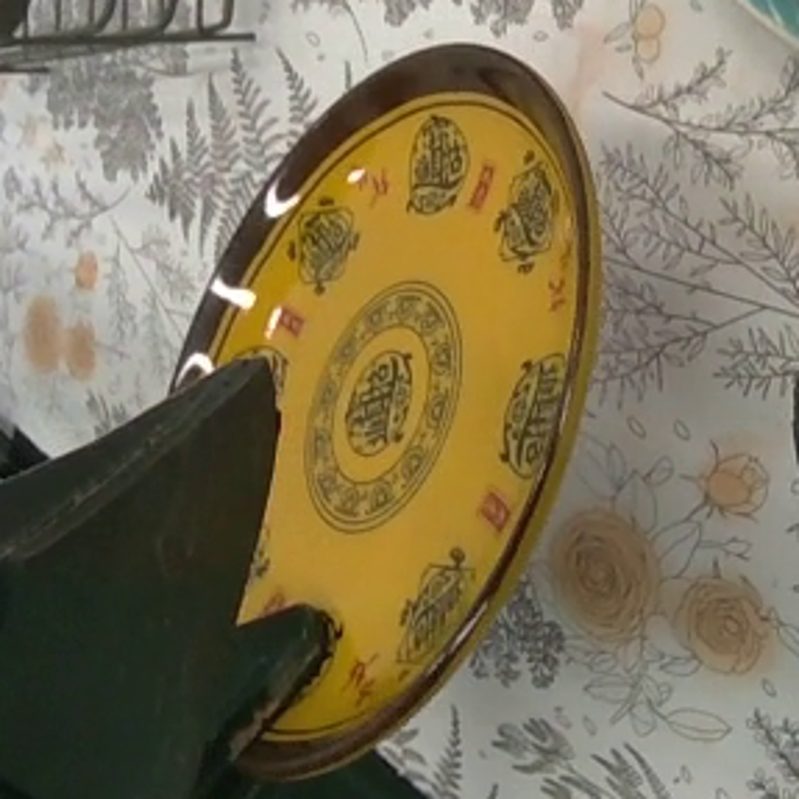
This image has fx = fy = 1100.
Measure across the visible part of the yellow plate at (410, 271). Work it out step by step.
True size ≈ 14.6 cm
Edge pixels: (253, 770), (493, 51)
Size in the image = √((493 − 253)² + (770 − 51)²) = 758 px
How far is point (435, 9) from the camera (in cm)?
37.4
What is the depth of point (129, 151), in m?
0.501
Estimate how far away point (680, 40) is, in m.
0.311
